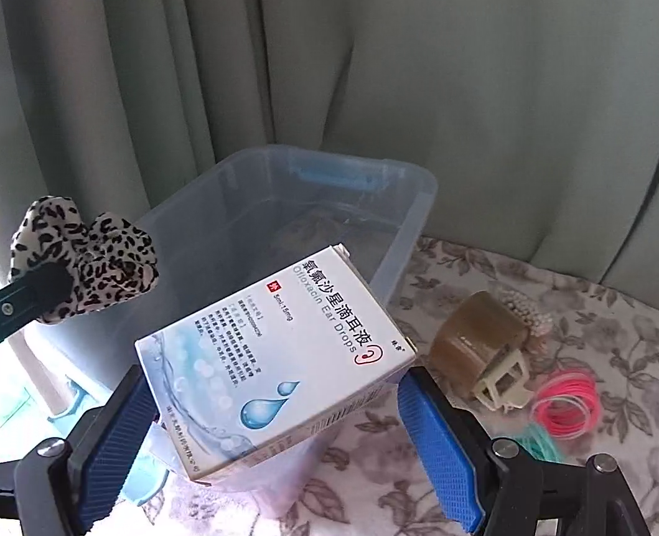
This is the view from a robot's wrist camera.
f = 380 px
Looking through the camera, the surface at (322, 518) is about 24.3 centimetres away.
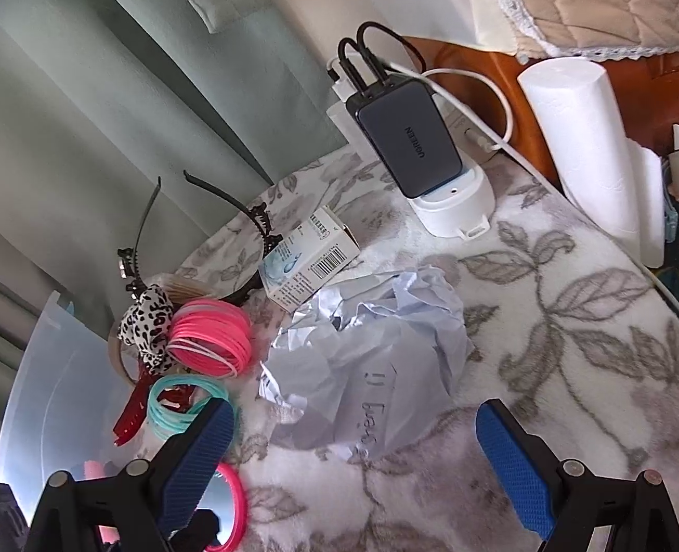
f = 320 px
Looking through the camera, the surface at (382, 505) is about 10.8 centimetres away.
